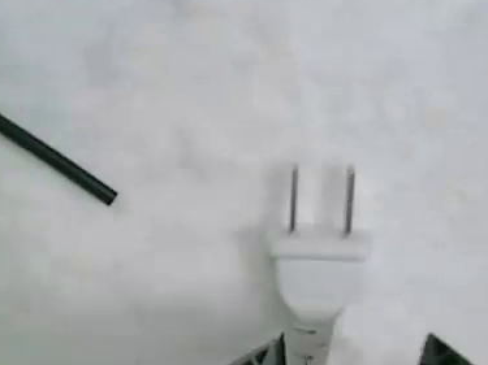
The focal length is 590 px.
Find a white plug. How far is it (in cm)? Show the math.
Position in the image: (319, 264)
Edges: (276, 272), (362, 272)
Span in pixels = 362 − 276 = 86 px
Actual span ≈ 2.2 cm
Distance = focal length × actual span ÷ span in pixels = 590 × 2.2 ÷ 86 = 15.1 cm
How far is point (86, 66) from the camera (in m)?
0.126
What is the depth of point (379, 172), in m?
0.141
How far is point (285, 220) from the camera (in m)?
0.148
